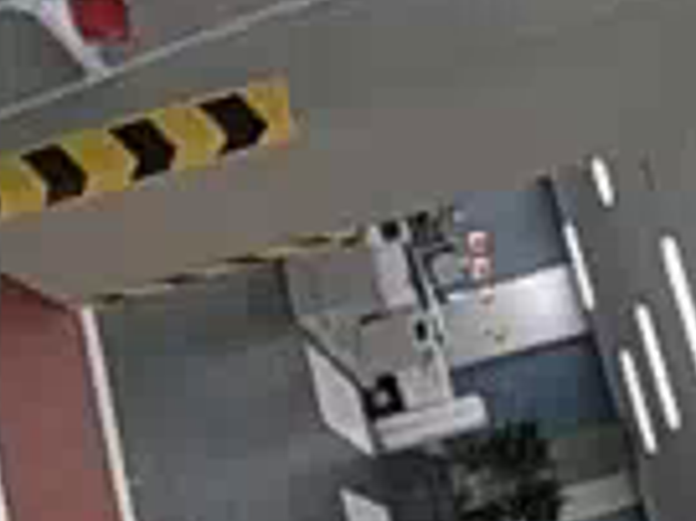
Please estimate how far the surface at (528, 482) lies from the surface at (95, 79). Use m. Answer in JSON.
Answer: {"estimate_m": 11.03}
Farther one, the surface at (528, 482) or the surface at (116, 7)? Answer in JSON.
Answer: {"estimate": "surface at (528, 482)"}
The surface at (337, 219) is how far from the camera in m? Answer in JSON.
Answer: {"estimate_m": 2.85}
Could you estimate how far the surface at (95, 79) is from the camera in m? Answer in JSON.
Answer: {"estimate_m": 2.27}
